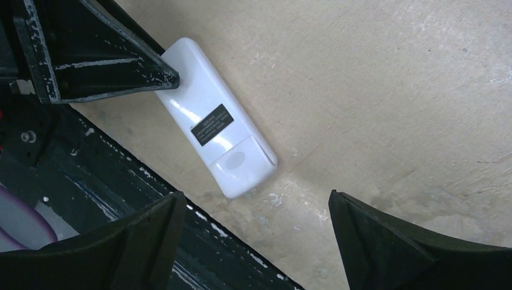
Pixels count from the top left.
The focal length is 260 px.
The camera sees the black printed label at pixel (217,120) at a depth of 8.4 in.
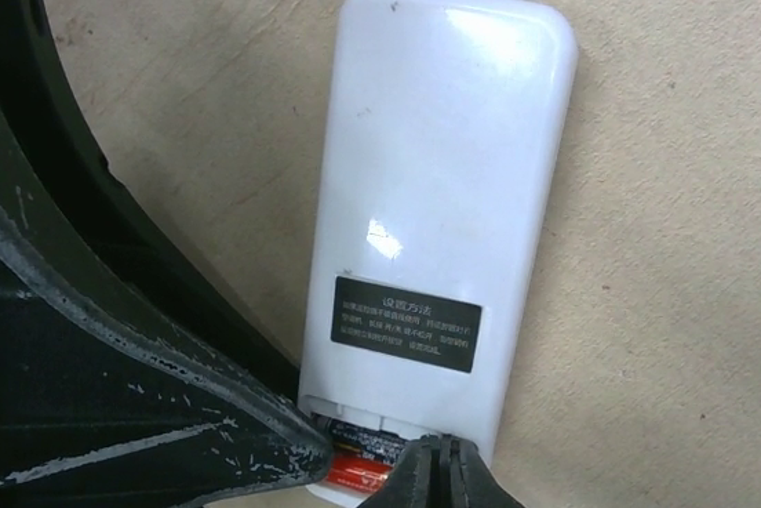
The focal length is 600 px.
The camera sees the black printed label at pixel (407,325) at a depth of 5.9 in.
